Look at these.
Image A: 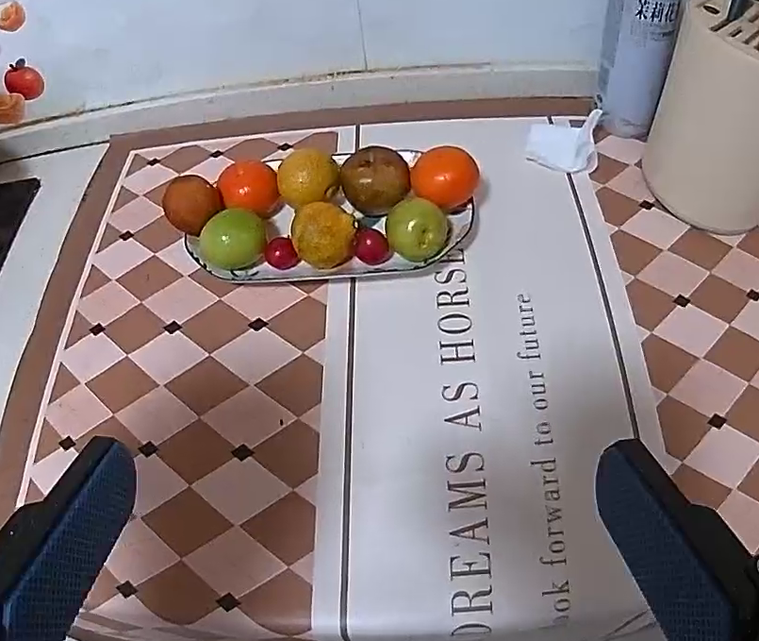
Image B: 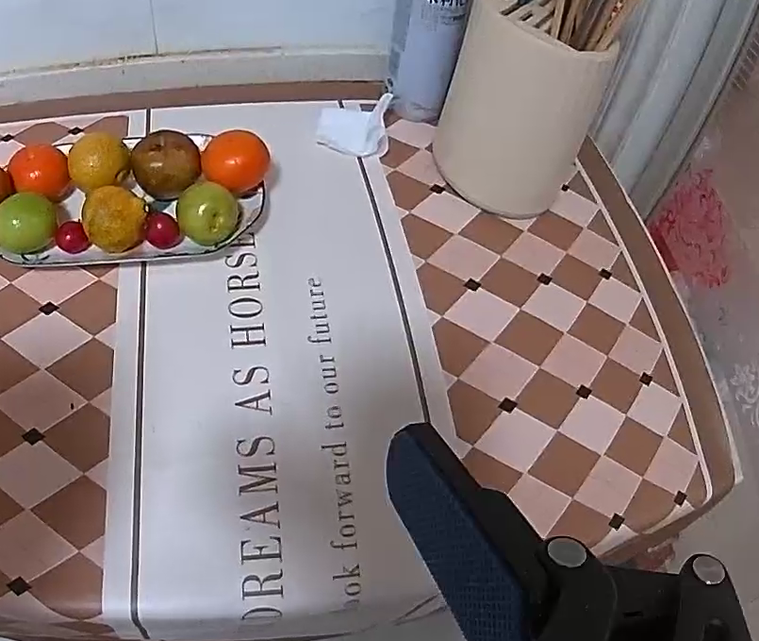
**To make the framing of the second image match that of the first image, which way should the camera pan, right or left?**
left

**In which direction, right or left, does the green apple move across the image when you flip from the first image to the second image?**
left

